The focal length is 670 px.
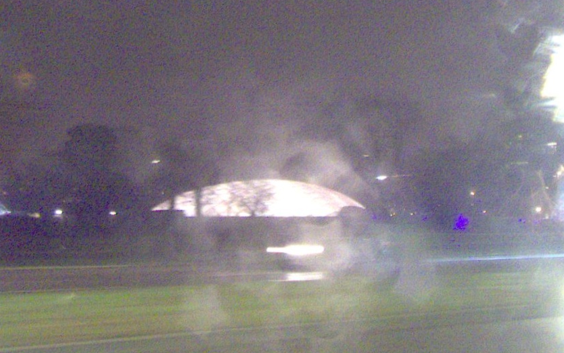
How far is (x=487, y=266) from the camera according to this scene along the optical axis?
13807mm

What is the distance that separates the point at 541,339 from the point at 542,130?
28920 mm

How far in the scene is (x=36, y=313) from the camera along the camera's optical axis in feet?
25.4

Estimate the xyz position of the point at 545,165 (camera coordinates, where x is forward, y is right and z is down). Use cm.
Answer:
(3487, 1366, -53)

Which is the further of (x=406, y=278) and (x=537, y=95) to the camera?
(x=537, y=95)

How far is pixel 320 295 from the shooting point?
9.88 meters

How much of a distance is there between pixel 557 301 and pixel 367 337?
3.87 metres

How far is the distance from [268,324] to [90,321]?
6.64 feet

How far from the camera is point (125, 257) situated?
80.1 feet

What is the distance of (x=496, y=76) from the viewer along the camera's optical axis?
113 feet

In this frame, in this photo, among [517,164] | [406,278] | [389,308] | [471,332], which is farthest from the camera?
[517,164]

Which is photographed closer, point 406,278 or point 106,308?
point 106,308

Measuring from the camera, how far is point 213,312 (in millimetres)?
8215

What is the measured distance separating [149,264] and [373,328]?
1424 cm

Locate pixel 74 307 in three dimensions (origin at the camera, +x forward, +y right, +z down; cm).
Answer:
(833, -264, 160)

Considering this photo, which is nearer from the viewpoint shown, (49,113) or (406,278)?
(406,278)

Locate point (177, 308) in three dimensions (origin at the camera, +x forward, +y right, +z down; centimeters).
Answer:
(825, -131, 159)

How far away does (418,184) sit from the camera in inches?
1144

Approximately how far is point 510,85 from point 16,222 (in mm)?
49373

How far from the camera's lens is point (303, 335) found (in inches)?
306

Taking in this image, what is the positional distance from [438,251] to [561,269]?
1359cm

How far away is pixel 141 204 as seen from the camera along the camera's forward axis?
70.6 m

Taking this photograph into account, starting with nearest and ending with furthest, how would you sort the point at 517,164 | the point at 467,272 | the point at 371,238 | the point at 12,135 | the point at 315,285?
the point at 315,285, the point at 467,272, the point at 12,135, the point at 371,238, the point at 517,164
